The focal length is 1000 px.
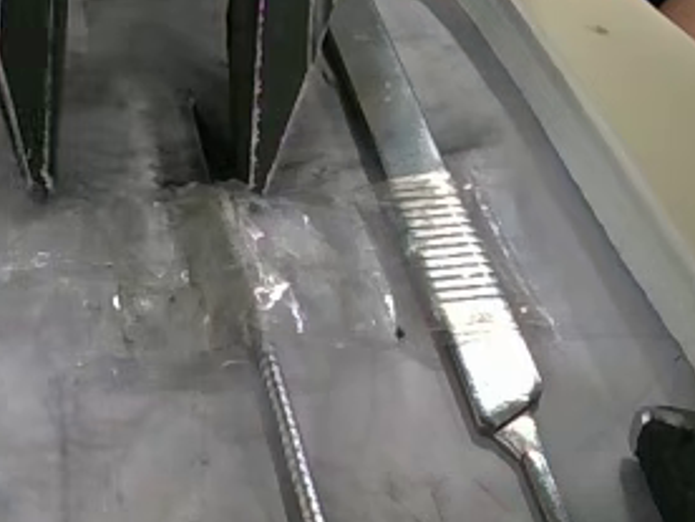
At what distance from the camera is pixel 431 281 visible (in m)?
0.122

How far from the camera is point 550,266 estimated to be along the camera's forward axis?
0.127 metres

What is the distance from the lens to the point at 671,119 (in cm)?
16.4

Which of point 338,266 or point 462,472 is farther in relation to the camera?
point 338,266

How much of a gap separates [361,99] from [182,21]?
34mm

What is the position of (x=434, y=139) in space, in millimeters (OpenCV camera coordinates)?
(12, -17, 144)

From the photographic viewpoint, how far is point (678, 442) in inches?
3.81

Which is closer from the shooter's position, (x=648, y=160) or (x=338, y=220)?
(x=338, y=220)

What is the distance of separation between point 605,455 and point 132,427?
0.049 m

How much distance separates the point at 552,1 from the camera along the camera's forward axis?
0.620ft

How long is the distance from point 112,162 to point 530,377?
60mm

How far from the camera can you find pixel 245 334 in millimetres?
112

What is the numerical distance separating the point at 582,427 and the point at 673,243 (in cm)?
3.7

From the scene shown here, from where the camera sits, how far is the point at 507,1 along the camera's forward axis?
17.6cm

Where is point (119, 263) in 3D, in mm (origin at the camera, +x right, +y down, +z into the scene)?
(-27, 0, 117)

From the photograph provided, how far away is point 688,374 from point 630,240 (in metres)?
0.023

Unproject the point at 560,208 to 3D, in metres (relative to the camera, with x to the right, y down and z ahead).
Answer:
(0.028, -0.007, 0.136)

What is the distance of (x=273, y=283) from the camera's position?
118 mm

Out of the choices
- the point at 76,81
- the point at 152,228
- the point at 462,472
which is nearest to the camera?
the point at 462,472

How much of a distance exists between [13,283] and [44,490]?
0.096 feet

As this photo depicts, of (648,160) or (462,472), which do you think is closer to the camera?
(462,472)

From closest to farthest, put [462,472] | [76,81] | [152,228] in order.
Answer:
[462,472] → [152,228] → [76,81]

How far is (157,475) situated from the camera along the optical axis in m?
0.096
